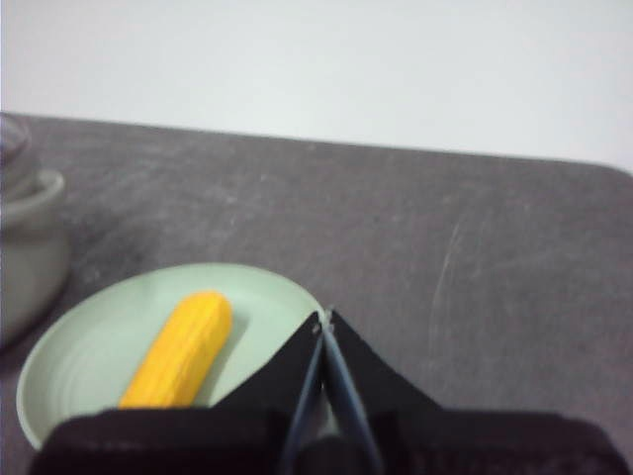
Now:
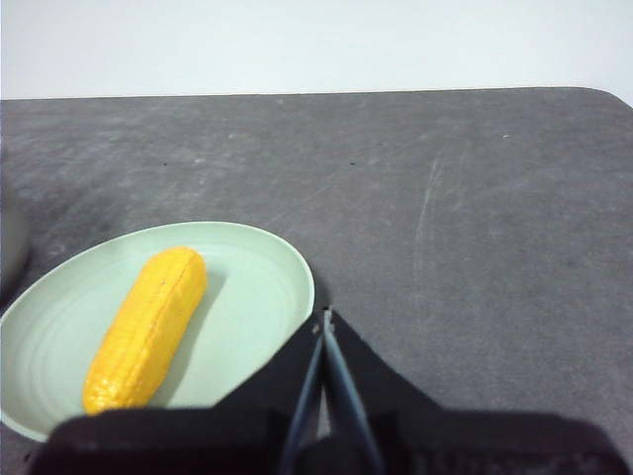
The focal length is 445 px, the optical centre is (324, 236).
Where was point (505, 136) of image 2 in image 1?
[527, 207]
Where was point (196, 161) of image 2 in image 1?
[228, 200]
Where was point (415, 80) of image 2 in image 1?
[443, 141]
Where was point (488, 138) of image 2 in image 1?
[509, 207]
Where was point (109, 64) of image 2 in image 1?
[155, 96]
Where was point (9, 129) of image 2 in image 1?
[54, 147]
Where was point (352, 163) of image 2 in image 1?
[376, 219]
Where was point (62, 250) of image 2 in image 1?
[97, 277]
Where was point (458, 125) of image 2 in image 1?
[481, 190]
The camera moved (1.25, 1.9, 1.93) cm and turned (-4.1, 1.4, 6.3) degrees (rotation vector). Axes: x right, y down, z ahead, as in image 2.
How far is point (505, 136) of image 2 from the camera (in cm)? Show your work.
Match in image 1: (527, 207)
Lens distortion: small
With the camera's turn undone = (527, 207) rotated by (4.1, -1.4, -6.3) degrees = (510, 154)
Shift in y = 154 − 136 = 18 px
Pixels from centre = 154 − 236 = -82 px
Depth = (focal length × move down − pixels from centre × move ahead) ÷ shift = (445 × 1.9 − (-82) × 1.93) ÷ 18 = (845.5 − (-158.26)) ÷ 18 = 1003.76 ÷ 18 = 55.8 cm
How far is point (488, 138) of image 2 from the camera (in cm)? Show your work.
Match in image 1: (509, 207)
Lens distortion: small
With the camera's turn undone = (509, 207) rotated by (4.1, -1.4, -6.3) degrees = (492, 156)
Shift in y = 156 − 138 = 18 px
Pixels from centre = 156 − 236 = -80 px
Depth = (focal length × move down − pixels from centre × move ahead) ÷ shift = (445 × 1.9 − (-80) × 1.93) ÷ 18 = (845.5 − (-154.4)) ÷ 18 = 999.9 ÷ 18 = 55.5 cm
